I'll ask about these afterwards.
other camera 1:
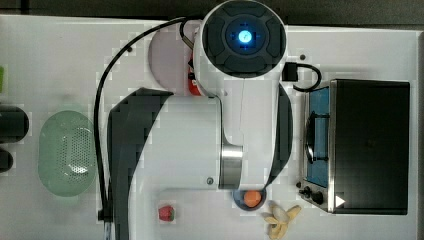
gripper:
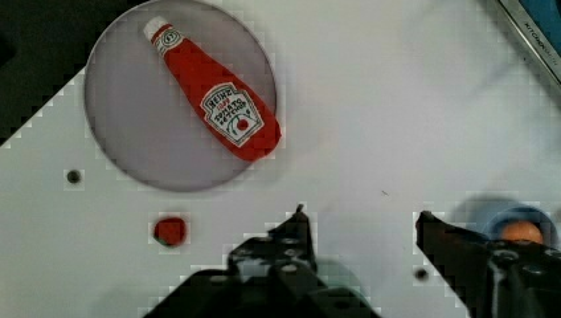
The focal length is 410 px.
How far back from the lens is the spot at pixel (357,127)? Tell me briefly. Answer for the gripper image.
Estimated at 537 mm.
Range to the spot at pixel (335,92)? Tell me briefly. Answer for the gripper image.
Approximately 528 mm.
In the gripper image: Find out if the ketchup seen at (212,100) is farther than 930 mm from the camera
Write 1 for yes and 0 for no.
0
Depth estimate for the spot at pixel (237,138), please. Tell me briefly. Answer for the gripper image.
I'd say 480 mm.
